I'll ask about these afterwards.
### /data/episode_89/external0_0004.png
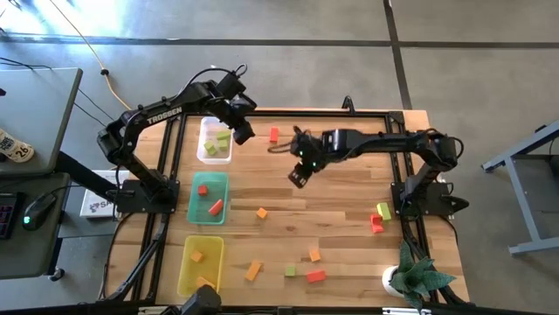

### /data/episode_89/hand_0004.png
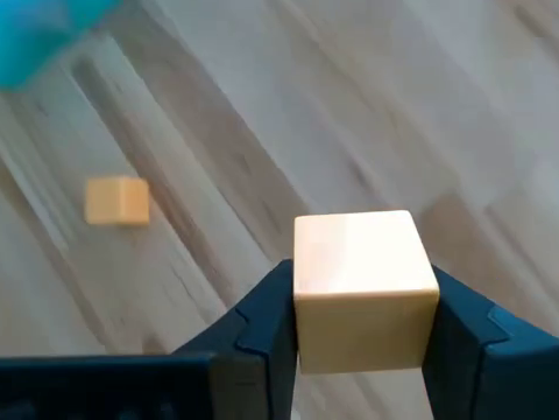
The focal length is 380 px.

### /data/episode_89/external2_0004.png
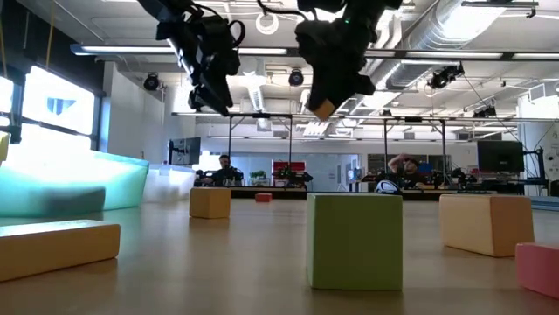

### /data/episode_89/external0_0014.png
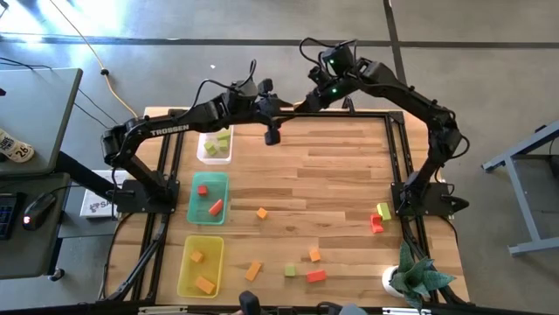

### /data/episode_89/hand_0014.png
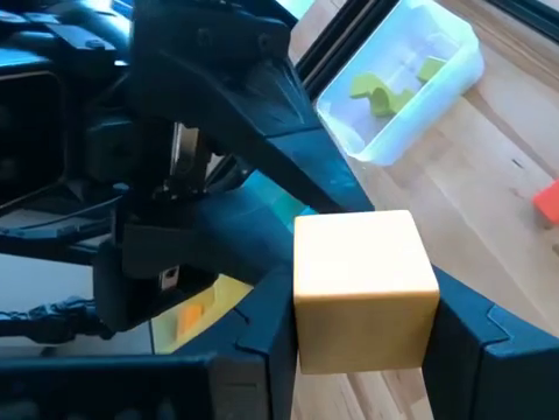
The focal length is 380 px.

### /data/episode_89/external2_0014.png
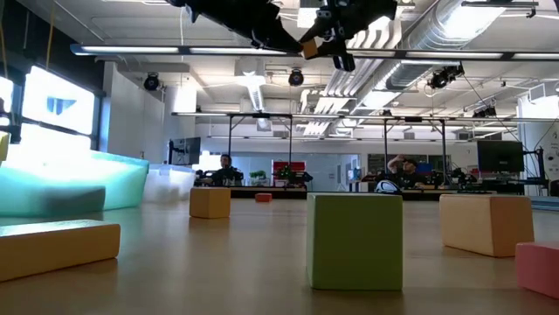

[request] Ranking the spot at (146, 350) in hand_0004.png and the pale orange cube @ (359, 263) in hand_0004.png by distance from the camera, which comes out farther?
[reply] the spot at (146, 350) in hand_0004.png
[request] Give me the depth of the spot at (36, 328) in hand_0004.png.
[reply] ~311 mm
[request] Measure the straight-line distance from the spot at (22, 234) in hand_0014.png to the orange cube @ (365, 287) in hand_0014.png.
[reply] ~726 mm
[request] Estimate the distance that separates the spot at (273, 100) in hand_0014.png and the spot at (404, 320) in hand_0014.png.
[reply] ~83 mm
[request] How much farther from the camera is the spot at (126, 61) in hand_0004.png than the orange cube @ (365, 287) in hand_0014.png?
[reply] 220 mm
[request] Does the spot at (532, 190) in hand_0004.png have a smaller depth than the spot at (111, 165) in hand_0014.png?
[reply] no
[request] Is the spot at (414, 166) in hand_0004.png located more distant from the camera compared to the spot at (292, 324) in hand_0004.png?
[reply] yes
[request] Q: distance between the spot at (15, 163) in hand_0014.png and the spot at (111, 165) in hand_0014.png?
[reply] ~27 mm
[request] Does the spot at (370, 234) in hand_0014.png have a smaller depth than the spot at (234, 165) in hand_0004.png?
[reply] yes
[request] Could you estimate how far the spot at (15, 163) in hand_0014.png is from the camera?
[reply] ~127 mm
